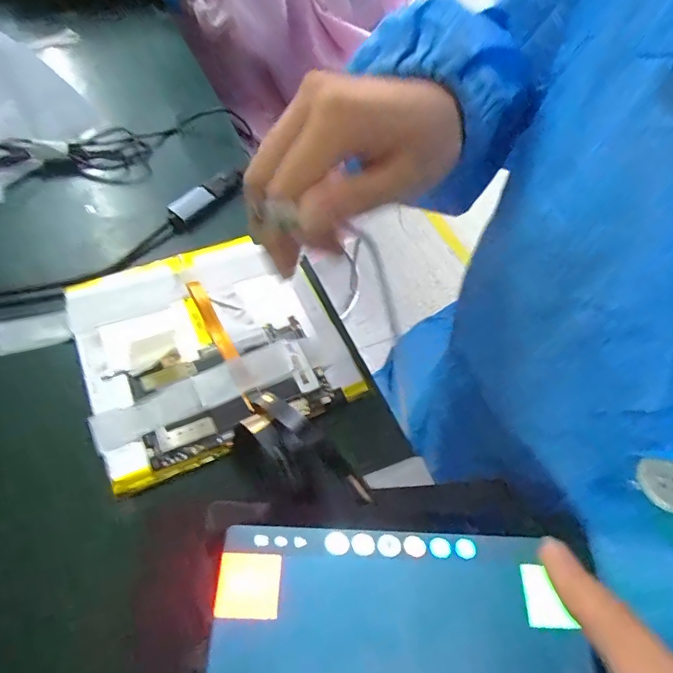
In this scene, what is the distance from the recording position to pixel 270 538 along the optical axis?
7.06 inches

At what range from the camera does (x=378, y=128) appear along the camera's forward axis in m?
0.184

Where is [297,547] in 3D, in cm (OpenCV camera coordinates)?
(-1.5, 8.0, 17.9)

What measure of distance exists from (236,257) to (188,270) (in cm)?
2.9

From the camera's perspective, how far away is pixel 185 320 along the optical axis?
257 mm

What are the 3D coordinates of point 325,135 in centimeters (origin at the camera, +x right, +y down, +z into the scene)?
(-0.4, -7.7, 18.1)

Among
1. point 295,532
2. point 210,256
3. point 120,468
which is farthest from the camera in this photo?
point 210,256

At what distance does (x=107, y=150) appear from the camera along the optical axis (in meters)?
0.329

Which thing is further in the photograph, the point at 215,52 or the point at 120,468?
the point at 215,52

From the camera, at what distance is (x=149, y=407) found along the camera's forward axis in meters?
0.227

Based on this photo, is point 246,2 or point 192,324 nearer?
point 192,324

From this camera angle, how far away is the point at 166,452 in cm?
21.6

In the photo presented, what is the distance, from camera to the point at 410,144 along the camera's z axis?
7.45 inches

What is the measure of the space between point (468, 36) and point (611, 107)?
0.243 ft

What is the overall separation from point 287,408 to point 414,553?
0.088 m

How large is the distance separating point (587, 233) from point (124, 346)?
224mm

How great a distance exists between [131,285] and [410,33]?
7.64 inches

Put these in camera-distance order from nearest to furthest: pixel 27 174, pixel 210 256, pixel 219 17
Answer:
pixel 210 256 → pixel 27 174 → pixel 219 17

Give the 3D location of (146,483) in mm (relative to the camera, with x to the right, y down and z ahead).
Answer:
(-86, 66, 212)

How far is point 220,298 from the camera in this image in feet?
0.875

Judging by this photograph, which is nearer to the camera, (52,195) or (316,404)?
(316,404)

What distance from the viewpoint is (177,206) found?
29.6 cm
